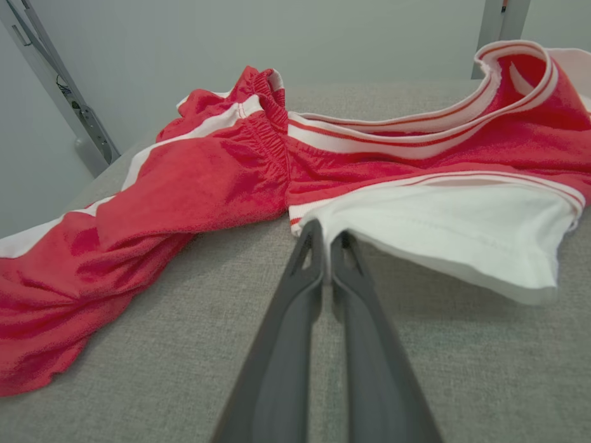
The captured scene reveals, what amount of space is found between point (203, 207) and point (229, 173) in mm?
26

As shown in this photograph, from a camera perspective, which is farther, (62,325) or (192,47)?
(192,47)

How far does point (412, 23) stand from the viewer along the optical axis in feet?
1.860

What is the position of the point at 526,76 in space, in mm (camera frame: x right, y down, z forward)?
(140, -88, 172)

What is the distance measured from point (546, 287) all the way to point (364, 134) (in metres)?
0.133

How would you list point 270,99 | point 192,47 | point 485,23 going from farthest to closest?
point 192,47 → point 485,23 → point 270,99

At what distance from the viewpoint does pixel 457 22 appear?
54.7 centimetres

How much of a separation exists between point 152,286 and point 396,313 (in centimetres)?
14.2

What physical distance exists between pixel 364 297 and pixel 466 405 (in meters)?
0.092

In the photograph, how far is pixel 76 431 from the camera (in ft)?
0.484

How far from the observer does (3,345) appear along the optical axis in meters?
0.164

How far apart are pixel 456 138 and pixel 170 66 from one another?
0.756 m

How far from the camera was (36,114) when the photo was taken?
602 mm

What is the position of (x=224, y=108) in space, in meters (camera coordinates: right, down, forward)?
(-0.065, -0.104, 0.284)

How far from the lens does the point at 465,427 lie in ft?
0.386

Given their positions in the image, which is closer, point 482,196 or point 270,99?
point 482,196

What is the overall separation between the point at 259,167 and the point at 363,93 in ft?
0.646

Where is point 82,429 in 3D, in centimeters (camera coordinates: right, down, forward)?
(-9.9, 9.8, 14.7)

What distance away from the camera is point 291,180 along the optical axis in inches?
8.28

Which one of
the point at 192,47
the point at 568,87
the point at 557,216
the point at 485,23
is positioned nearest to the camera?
the point at 557,216

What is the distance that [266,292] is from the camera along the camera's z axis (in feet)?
0.572

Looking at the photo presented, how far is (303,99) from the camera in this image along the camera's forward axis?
1.167ft

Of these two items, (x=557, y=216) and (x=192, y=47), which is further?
(x=192, y=47)
